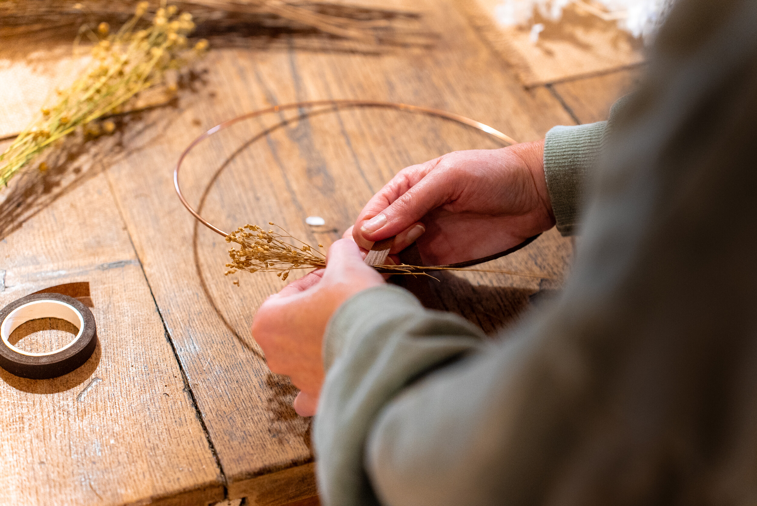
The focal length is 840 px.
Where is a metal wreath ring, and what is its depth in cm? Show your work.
Position in the image: (337, 106)
Edge pixels: (194, 139), (515, 142)
Span in the image = √((515 − 194)² + (142 − 139)²) = 321 px
True span ≈ 26.0 cm
Distance = focal length × true span / span in the image = 840 × 26.0 / 321 = 68.0 cm
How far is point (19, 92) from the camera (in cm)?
64.3
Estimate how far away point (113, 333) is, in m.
0.521
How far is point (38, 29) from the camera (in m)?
0.704
